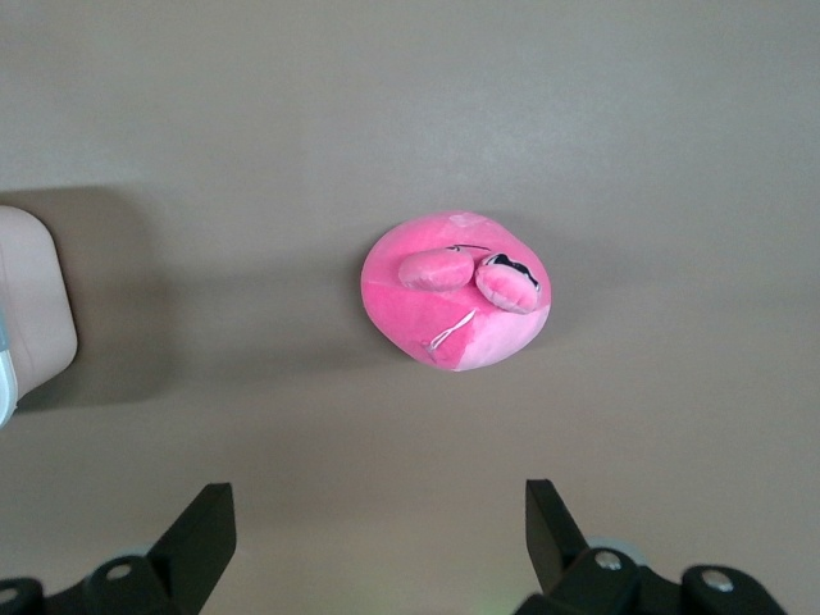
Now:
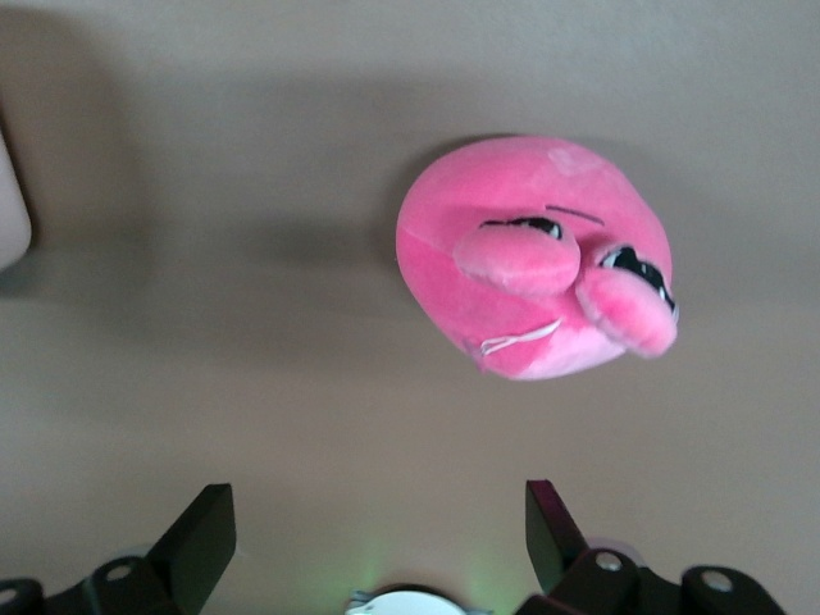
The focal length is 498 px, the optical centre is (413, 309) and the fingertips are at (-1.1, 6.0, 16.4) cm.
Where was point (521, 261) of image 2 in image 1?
[437, 263]
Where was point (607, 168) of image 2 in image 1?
[489, 221]
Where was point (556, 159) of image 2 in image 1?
[455, 220]
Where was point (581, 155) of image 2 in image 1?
[471, 216]
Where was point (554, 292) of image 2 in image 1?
[462, 283]
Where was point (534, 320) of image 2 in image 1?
[459, 315]
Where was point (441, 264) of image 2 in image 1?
[394, 295]
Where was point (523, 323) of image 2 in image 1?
[452, 318]
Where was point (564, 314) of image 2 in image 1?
[476, 306]
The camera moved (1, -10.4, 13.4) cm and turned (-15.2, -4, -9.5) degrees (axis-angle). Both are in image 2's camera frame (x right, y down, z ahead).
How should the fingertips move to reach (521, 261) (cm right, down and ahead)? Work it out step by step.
In image 1: (437, 263)
Lens distortion: small
Without the rotation = (437, 263) rotated by (15.2, 4, 9.5) degrees = (494, 131)
Shift in y = 131 - 261 = -130 px
Pixels from centre = 131 - 309 = -178 px
Depth = (focal length * move down - pixels from centre * move ahead) / shift = (498 * (-10.4) - (-178) * 13.4) / (-130) = (-5179.2 - (-2385.2)) / (-130) = -2794 / (-130) = 21.5 cm
Right of the camera = (x - centre x) * depth / focal length = (521 - 413) * 21.5 / 498 = 4.7 cm
Down from the camera = (y - centre y) * depth / focal length = (261 - 309) * 21.5 / 498 = -2.1 cm
Offset = (right, down, depth) - fingertips = (4.7, -2.1, 21.5) - (-1.1, 6.0, 16.4) = (5.8, -8.1, 5.1) cm
Between the fingers? no
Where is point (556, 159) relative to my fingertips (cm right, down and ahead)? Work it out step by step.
In image 1: (455, 220)
Lens distortion: small
Without the rotation = (455, 220) rotated by (15.2, 4, 9.5) degrees = (523, 85)
Shift in y = 85 - 159 = -74 px
Pixels from centre = 85 - 309 = -224 px
Depth = (focal length * move down - pixels from centre * move ahead) / shift = (498 * (-10.4) - (-224) * 13.4) / (-74) = (-5179.2 - (-3001.6)) / (-74) = -2177.6 / (-74) = 29.4 cm
Right of the camera ~ 8.6 cm
Down from the camera ~ -9.0 cm
Offset = (right, down, depth) - fingertips = (8.6, -9.0, 29.4) - (-1.1, 6.0, 16.4) = (9.7, -15.0, 13.0) cm
Between the fingers? no
